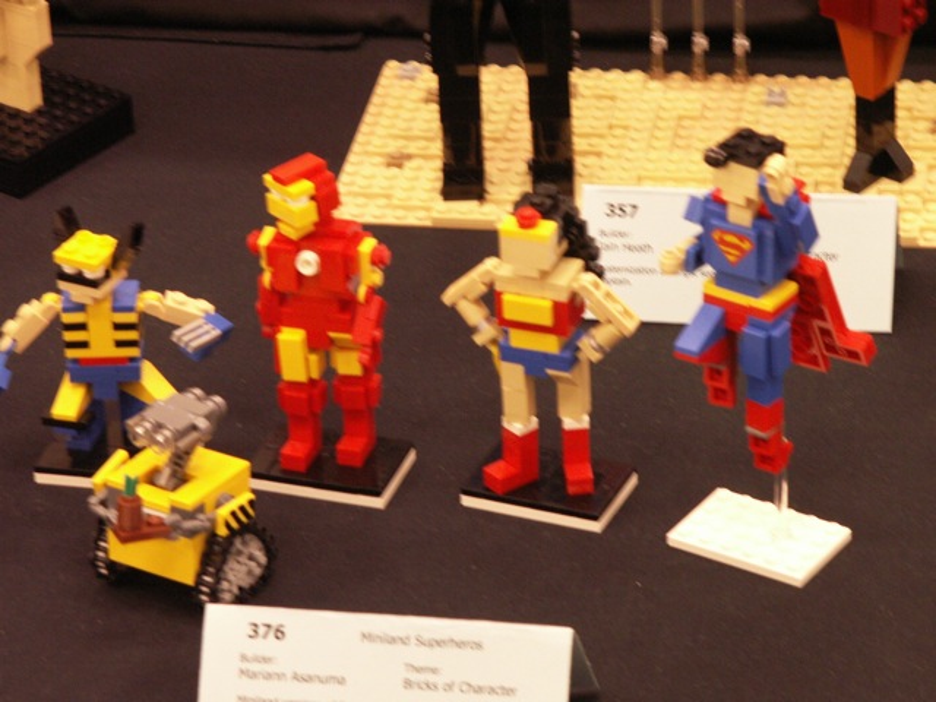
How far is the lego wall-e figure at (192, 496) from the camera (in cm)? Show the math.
Edges: (201, 390), (201, 603)
True size ≈ 6.6 cm
Size in the image = 603 − 390 = 213 px
Focal length ≈ 3950 px
Distance = focal length × true size ÷ size in the image = 3950 × 6.6 ÷ 213 = 122.4 cm
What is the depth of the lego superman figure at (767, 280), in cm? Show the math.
Edges: (739, 129), (780, 473)
True size ≈ 10.7 cm
Size in the image = √((780 − 739)² + (473 − 129)²) = 346 px
Distance = focal length × true size ÷ size in the image = 3950 × 10.7 ÷ 346 = 122.2 cm
